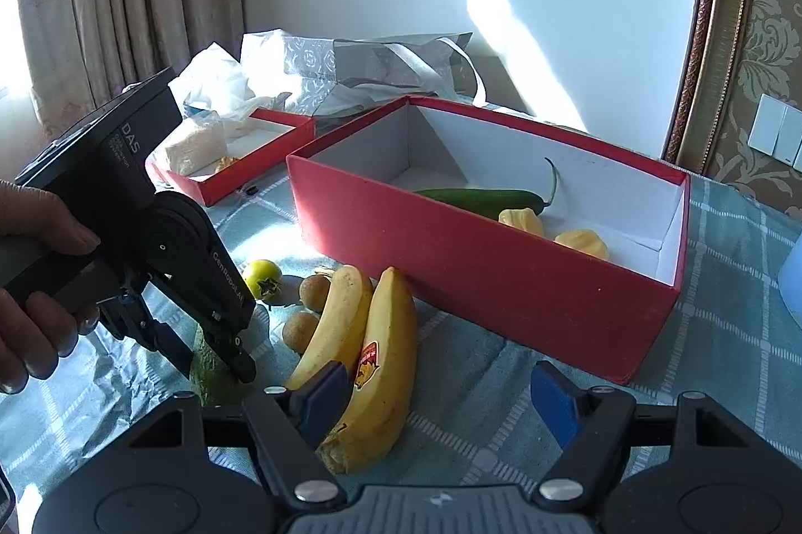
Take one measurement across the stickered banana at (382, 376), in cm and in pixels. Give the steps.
Actual size ≈ 3.6 cm
Opposite edges: (357, 368), (412, 387)
Size in pixels = √((412 - 357)² + (387 - 368)²) = 58 px
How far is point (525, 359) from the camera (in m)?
0.289
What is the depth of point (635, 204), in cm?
36.7
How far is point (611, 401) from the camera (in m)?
0.086
